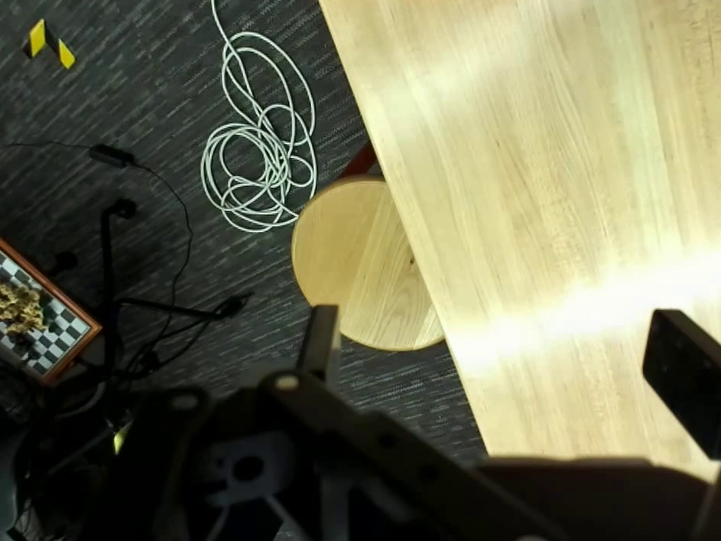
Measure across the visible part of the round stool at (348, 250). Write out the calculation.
Physical size: about 31.5 cm
Endpoints: (325, 189), (386, 350)
Size in the image = sqrt((386 - 325)^2 + (350 - 189)^2) = 172 px
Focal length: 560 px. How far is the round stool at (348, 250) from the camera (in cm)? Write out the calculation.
Depth = focal length * physical size / size in the image = 560 * 31.5 / 172 = 102.6 cm
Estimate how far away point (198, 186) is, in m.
1.83
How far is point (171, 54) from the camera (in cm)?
164.5
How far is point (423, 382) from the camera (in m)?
1.91
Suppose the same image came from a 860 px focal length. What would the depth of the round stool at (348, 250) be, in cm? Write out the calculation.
Depth = focal length * physical size / size in the image = 860 * 31.5 / 172 = 157.5 cm
